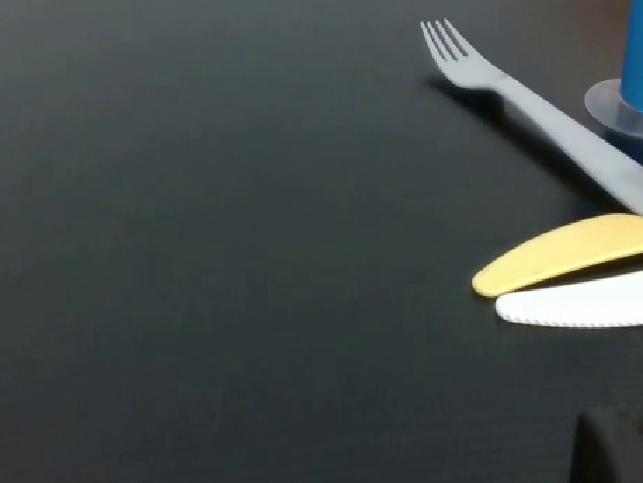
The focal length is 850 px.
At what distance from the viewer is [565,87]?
0.412 m

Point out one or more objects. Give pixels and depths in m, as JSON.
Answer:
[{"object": "yellow knife", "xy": [573, 253], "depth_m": 0.310}]

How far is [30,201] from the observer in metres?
0.334

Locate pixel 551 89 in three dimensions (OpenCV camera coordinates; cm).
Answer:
(11.0, -7.3, 41.0)

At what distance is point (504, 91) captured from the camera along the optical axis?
38.8 cm

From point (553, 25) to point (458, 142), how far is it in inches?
5.35

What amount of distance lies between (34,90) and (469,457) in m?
0.272

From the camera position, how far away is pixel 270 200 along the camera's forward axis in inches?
13.23

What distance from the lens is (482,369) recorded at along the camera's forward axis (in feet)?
0.888

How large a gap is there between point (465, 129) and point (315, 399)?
168 millimetres

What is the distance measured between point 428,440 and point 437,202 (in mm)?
115

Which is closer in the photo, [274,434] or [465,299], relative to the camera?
[274,434]

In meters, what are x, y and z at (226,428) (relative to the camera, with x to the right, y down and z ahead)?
(-0.028, 0.056, 0.252)

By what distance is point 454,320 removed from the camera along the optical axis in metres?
0.287

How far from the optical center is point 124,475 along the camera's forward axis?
0.786 feet

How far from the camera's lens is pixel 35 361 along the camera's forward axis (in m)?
0.271

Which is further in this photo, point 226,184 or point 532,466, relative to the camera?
point 226,184

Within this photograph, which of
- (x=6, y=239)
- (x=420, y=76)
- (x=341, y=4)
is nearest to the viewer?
(x=6, y=239)
